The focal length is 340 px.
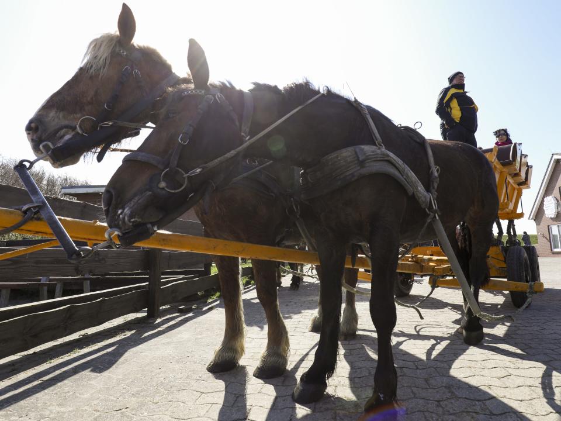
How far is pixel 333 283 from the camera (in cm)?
234

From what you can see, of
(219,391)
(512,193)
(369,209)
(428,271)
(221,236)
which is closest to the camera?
(369,209)

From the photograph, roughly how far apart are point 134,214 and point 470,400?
2287mm

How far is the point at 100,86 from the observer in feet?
8.72

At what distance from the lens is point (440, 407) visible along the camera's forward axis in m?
2.10

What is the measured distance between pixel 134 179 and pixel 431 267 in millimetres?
3932

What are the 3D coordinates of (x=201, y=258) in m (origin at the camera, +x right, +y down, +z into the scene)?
(-1.71, 1.04, 7.50)

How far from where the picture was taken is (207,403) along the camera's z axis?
90.1 inches

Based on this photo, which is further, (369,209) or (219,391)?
(219,391)

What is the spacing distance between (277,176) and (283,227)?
44 cm

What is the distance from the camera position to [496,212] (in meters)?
3.64

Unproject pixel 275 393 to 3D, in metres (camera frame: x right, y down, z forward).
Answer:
(-0.03, 1.28, 2.41)

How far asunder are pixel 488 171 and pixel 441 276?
235 cm

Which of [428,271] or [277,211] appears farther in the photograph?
[428,271]

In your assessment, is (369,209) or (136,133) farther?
(136,133)

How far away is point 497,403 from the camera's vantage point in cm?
210

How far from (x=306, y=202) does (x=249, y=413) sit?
1.38m

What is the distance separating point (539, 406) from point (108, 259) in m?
5.29

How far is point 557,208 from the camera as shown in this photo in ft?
83.5

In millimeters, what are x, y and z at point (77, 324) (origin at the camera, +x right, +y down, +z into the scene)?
(-2124, 1189, 3604)

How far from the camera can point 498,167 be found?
17.1ft

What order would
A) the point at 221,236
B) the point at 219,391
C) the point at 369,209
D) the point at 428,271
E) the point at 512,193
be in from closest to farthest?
the point at 369,209, the point at 219,391, the point at 221,236, the point at 428,271, the point at 512,193

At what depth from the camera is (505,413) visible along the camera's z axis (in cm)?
199
